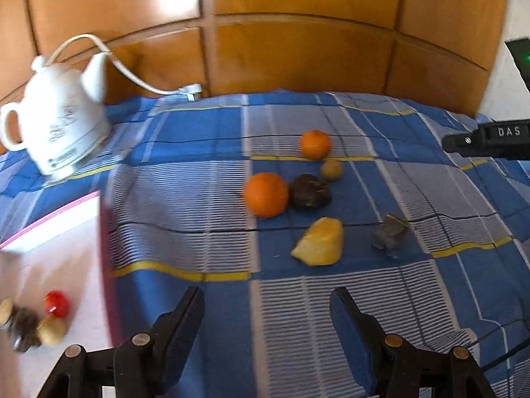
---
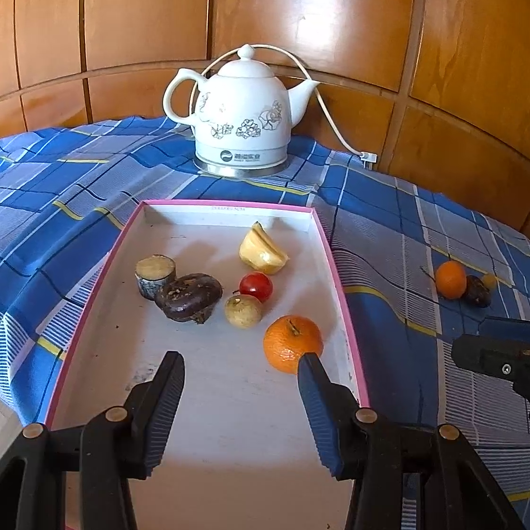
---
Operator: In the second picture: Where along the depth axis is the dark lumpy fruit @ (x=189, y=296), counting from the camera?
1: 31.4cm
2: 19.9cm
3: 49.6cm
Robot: 2
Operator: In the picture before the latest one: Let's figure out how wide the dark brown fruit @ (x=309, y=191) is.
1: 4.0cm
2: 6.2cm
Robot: 1
